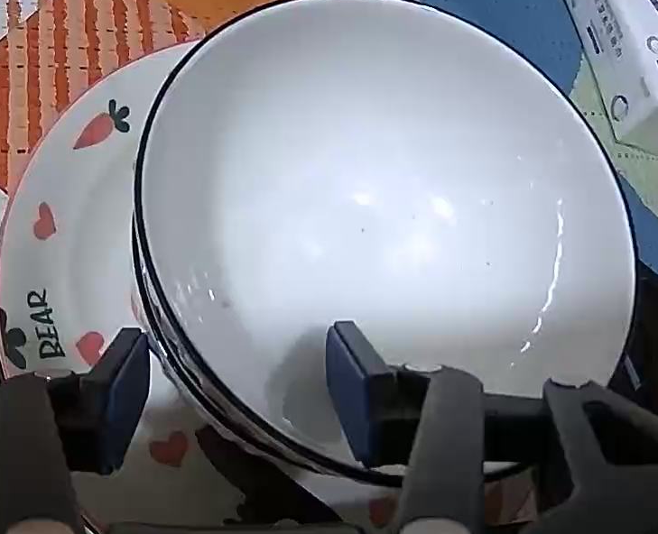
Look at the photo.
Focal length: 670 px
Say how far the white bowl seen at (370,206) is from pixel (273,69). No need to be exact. roughly 5 centimeters
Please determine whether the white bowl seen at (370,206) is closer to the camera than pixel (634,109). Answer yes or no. yes
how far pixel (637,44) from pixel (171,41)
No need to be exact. roughly 28 centimeters
